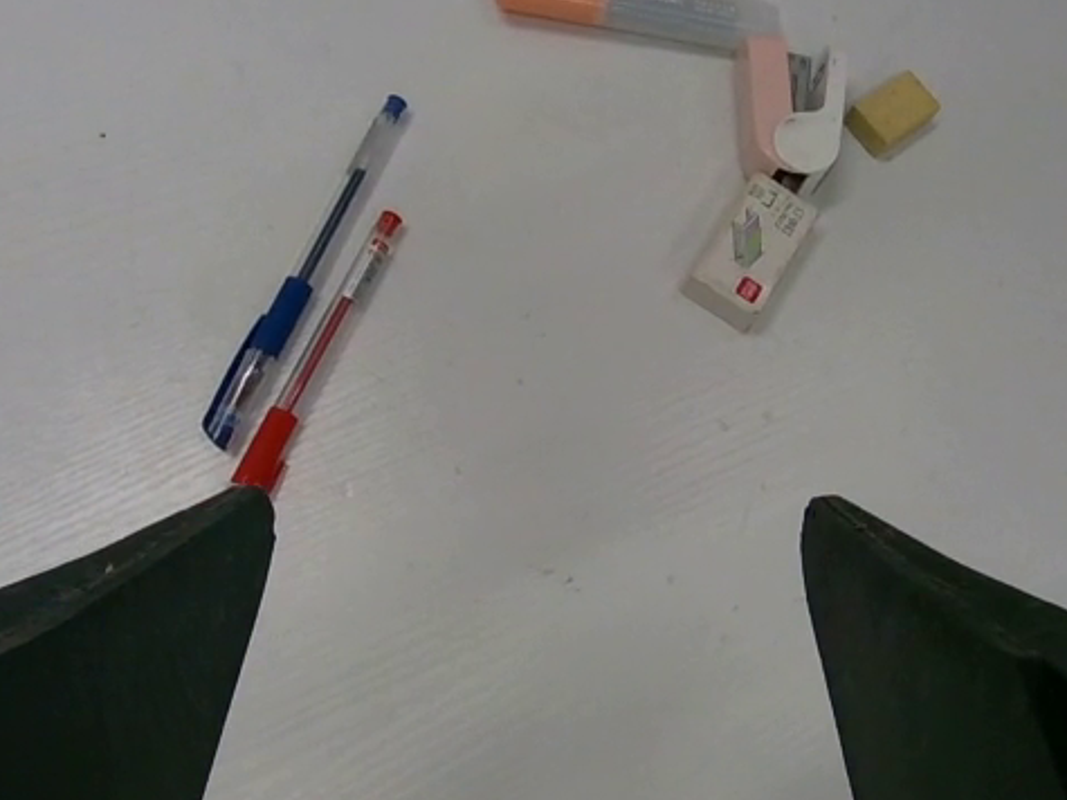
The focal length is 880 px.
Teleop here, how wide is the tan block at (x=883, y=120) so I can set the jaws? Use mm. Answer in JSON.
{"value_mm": 23}
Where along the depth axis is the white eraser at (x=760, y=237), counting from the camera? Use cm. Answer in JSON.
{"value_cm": 32.8}
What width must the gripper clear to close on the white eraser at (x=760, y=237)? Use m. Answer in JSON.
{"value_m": 0.031}
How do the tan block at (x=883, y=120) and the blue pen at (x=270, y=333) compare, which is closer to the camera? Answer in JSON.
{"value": "blue pen"}
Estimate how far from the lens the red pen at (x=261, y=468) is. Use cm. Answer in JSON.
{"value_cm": 29.3}
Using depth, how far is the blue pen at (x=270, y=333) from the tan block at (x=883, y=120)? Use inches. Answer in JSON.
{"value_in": 10.0}
